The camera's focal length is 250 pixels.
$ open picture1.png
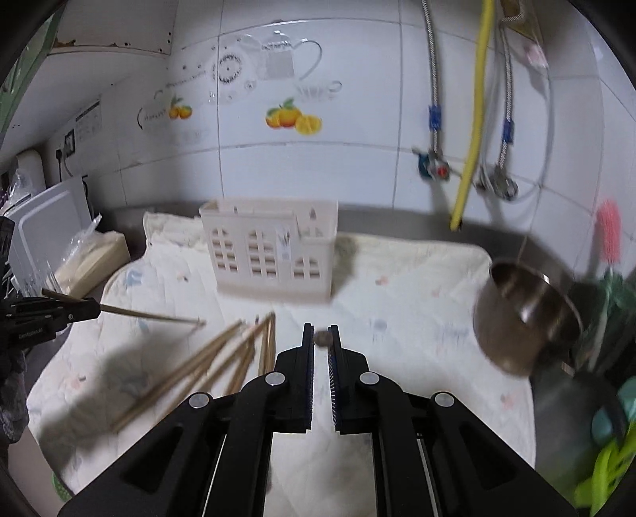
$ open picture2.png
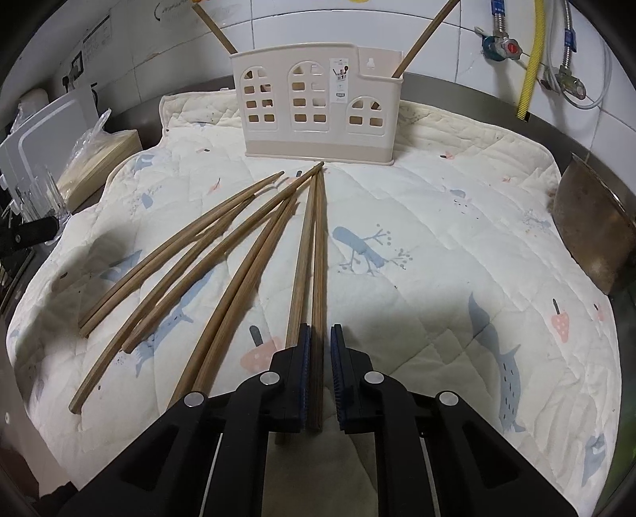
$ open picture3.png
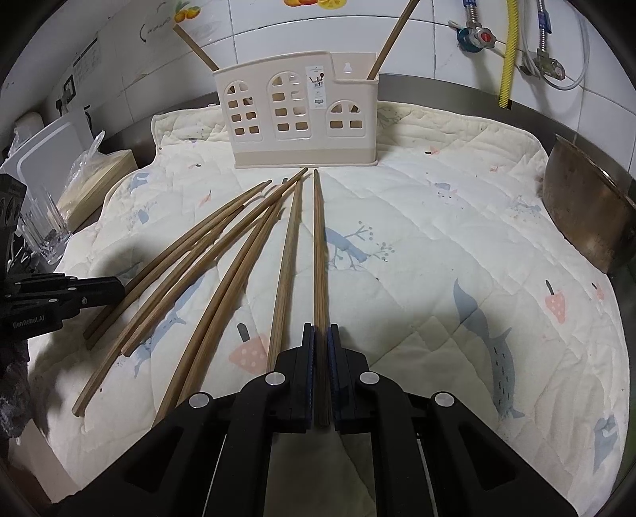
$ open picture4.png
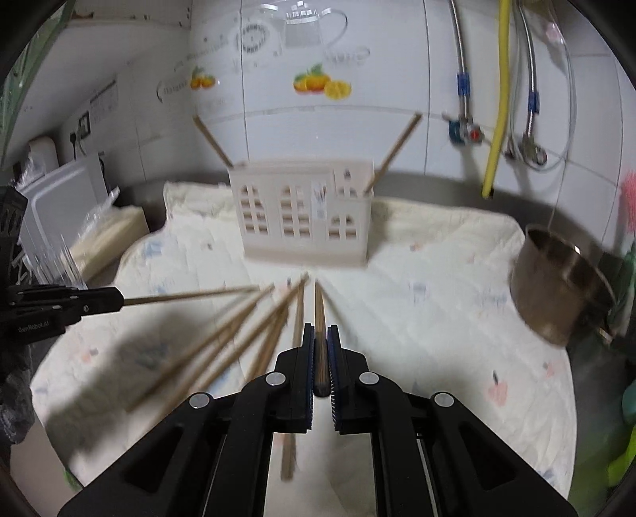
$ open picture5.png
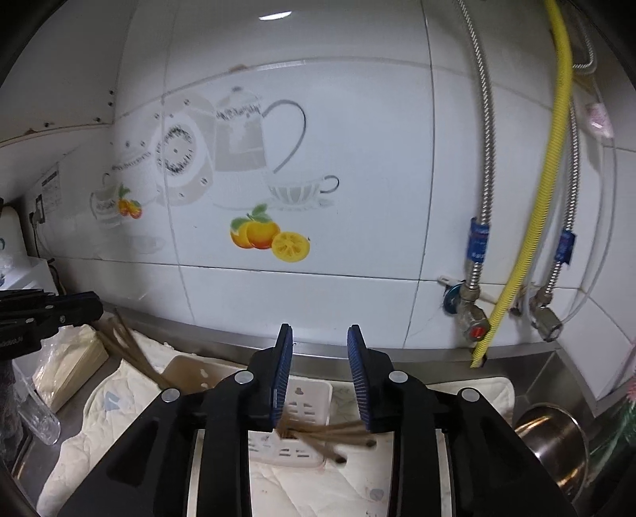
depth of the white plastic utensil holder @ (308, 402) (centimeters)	25.5
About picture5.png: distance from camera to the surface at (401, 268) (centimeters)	27.4
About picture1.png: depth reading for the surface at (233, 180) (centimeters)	43.7
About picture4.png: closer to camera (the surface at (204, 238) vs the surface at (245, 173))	surface at (245, 173)
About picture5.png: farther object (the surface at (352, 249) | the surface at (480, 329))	surface at (352, 249)
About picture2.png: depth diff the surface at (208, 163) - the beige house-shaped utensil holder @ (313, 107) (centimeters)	6.6
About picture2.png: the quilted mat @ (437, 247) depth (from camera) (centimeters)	17.0
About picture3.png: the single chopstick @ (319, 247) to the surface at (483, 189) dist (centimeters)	21.4
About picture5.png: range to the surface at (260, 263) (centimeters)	30.0
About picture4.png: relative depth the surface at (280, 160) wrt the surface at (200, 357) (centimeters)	11.3
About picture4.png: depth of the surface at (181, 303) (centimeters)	29.3
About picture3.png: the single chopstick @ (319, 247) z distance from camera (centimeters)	17.3
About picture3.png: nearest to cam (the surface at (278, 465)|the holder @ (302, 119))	surface at (278, 465)
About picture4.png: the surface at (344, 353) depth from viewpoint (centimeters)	9.6
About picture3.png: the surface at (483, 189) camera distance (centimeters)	22.7
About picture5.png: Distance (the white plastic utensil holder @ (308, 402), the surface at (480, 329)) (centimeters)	20.7
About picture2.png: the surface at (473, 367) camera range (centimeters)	10.7
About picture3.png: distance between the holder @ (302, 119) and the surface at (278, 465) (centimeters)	29.9
